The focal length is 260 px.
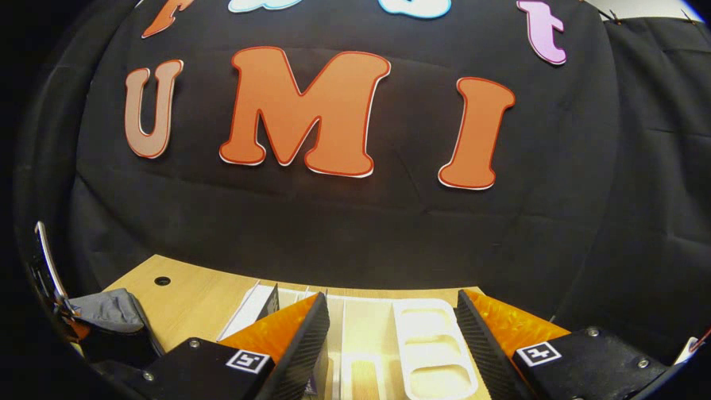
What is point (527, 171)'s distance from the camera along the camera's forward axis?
54.9 centimetres

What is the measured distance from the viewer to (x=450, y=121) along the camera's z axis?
0.506 m

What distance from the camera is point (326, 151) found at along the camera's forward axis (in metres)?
0.533

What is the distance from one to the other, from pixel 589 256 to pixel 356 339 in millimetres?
887

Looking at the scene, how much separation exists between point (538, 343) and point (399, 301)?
1.096ft

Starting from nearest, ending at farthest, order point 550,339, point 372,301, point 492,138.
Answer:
1. point 550,339
2. point 372,301
3. point 492,138

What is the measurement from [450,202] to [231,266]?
2.144ft

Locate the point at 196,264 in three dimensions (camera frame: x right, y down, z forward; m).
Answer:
(-0.513, 0.236, 0.676)

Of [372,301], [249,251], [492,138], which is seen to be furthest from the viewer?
[249,251]

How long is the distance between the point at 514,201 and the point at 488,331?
61.0cm

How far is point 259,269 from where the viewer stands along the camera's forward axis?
68.6 cm

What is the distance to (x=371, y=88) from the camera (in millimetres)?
479

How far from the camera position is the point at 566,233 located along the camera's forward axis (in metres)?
0.613

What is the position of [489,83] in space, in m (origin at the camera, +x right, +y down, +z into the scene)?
(0.303, -0.305, 0.470)

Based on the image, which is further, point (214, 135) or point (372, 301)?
point (214, 135)

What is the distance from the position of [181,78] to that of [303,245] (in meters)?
0.595

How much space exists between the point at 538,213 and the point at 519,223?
0.072 meters

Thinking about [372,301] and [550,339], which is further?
[372,301]

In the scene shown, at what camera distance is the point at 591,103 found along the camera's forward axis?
47.3cm

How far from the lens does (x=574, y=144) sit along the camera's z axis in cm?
52.1

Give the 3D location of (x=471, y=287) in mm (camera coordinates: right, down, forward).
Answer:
(346, 310, 680)

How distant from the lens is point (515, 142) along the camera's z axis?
1.717ft

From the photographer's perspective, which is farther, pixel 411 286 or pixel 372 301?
pixel 411 286
